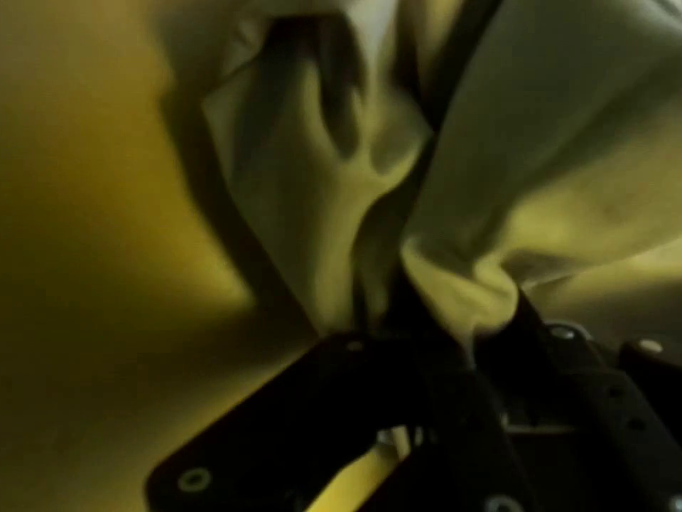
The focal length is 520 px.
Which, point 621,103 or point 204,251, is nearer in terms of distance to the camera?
point 621,103

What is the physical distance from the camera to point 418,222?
0.126 metres

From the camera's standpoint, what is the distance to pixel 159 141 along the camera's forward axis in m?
0.138

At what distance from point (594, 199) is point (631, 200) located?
0.035 feet

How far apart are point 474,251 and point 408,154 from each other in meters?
0.028

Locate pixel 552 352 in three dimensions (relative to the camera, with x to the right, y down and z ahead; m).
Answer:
(0.049, 0.022, 0.117)

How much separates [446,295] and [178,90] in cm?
8.7

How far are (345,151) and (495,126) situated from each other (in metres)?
0.036

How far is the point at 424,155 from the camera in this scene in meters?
0.129

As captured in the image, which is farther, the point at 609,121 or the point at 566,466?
the point at 609,121

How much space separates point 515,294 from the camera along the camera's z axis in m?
0.127

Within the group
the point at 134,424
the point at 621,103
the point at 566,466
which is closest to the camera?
the point at 566,466

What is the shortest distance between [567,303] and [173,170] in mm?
127

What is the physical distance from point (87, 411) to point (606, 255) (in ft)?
0.463

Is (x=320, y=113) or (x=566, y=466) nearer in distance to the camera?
(x=566, y=466)

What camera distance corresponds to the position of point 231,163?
0.134 metres

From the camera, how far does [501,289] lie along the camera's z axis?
12.5cm

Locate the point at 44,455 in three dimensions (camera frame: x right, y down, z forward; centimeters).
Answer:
(-7.4, 5.0, 13.4)

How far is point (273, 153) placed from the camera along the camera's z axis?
0.130 metres

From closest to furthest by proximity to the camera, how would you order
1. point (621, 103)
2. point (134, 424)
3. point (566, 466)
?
point (566, 466) < point (621, 103) < point (134, 424)

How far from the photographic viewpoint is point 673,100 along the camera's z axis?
4.49 inches

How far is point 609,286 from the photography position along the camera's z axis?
169 mm

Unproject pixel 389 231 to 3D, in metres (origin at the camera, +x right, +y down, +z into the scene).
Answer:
(0.012, -0.006, 0.131)
